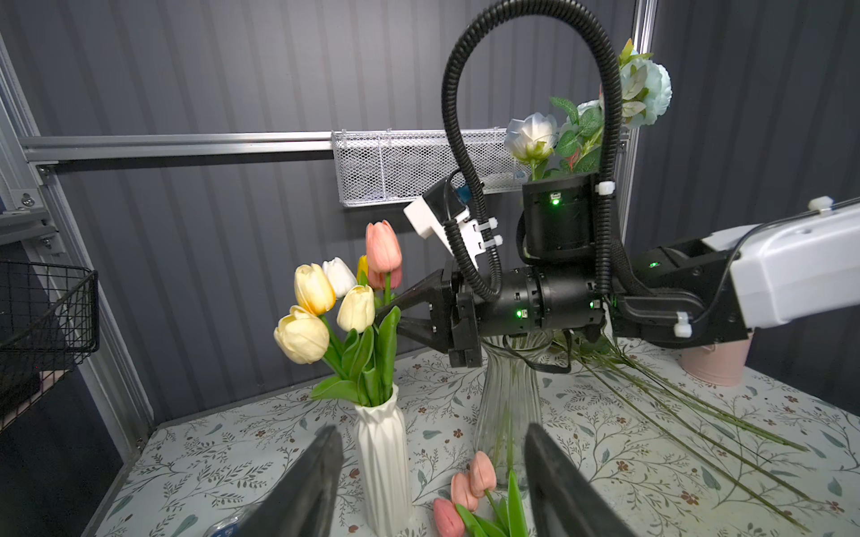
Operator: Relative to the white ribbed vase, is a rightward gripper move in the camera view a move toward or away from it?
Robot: Away from
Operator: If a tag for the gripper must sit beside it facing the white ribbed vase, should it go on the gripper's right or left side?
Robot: Left
